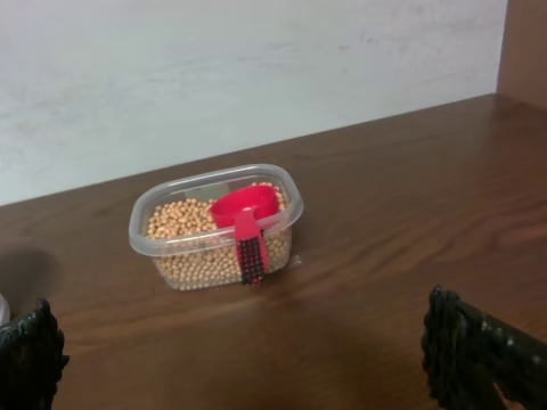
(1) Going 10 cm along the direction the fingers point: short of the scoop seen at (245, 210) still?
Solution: yes
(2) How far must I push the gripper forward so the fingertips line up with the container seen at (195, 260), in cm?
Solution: 20.3
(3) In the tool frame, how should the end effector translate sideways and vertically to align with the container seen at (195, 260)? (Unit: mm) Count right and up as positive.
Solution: [-35, -109]
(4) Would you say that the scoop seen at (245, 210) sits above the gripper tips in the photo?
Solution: yes
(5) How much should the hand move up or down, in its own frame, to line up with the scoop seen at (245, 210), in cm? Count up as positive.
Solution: -7.2
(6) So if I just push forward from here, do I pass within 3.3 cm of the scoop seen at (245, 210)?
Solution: no
